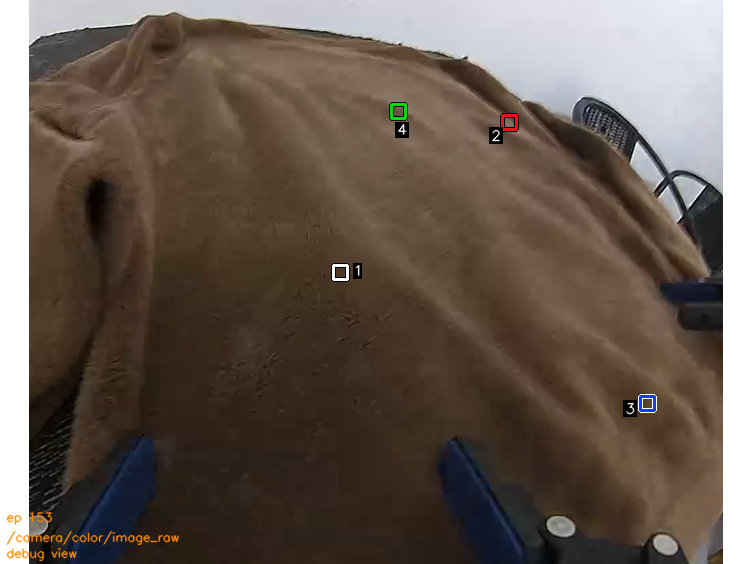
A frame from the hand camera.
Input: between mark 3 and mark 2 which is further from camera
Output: mark 2
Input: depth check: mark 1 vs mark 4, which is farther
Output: mark 4
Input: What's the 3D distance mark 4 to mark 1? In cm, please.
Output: 17.2
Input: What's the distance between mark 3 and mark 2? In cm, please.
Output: 26.8
